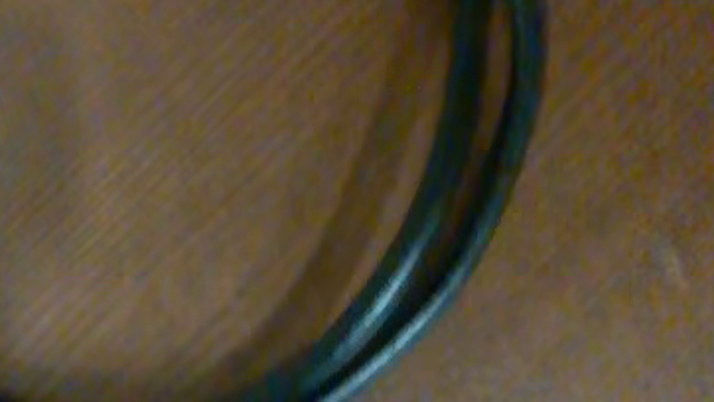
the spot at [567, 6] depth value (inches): 5
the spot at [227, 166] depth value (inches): 5
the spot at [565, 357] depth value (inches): 4
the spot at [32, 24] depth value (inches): 5
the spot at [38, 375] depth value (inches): 4
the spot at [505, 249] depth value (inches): 4
